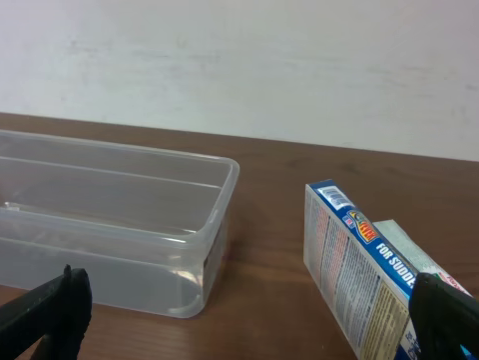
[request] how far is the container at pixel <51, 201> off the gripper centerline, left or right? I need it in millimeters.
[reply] 239 millimeters left
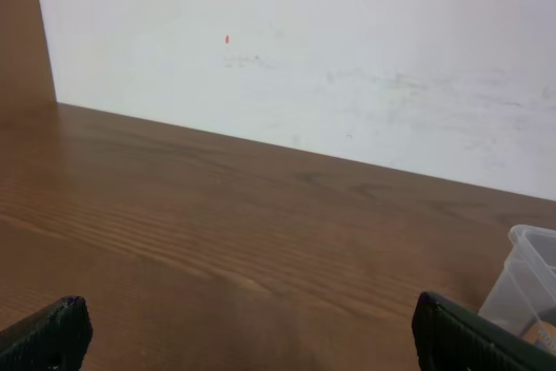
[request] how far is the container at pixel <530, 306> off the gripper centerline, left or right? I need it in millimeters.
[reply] 200 millimeters right
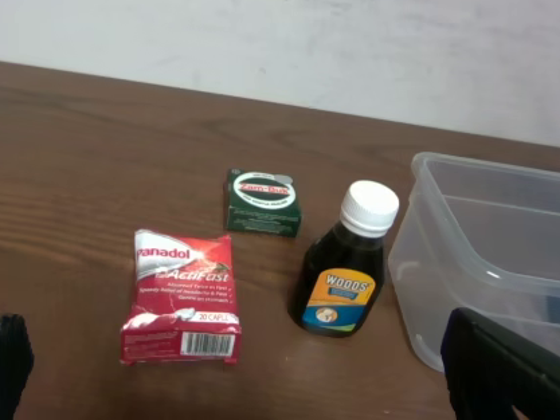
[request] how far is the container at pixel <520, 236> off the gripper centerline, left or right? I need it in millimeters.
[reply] 243 millimeters right
